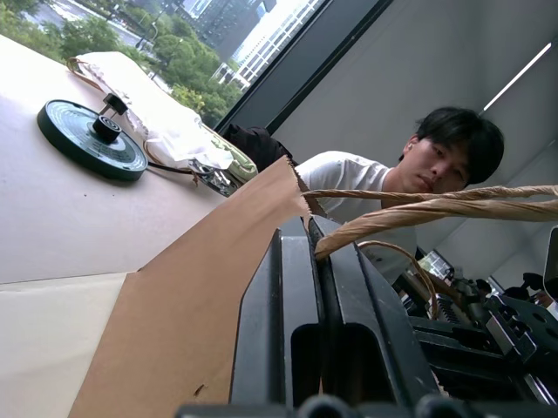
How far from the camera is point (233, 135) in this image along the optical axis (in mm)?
853

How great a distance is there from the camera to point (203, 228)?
0.223m

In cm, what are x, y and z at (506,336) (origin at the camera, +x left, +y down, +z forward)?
(-10.4, 5.7, 15.4)

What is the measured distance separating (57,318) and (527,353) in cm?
23.9

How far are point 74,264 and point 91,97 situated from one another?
0.396 meters

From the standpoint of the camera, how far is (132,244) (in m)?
0.309

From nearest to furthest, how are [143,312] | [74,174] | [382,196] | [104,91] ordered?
1. [382,196]
2. [143,312]
3. [74,174]
4. [104,91]

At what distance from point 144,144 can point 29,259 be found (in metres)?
0.337

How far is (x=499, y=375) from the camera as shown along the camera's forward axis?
149 millimetres

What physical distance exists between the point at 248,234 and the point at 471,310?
127 mm

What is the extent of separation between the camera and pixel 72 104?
0.430 meters

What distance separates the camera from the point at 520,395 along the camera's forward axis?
0.145 metres

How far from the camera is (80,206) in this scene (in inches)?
11.83

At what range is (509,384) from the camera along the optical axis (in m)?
0.147

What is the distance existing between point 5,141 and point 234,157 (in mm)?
409

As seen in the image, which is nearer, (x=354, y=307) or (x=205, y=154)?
(x=354, y=307)

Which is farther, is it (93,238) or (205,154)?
(205,154)

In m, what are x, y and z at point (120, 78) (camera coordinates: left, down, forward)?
(0.284, -0.240, 0.605)

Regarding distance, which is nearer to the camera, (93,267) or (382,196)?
(382,196)

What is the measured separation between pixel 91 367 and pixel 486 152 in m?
0.803

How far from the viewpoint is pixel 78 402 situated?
174 mm

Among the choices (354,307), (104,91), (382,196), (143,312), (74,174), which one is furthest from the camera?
(104,91)

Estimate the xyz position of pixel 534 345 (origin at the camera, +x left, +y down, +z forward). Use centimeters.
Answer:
(-10.7, 5.6, 14.1)
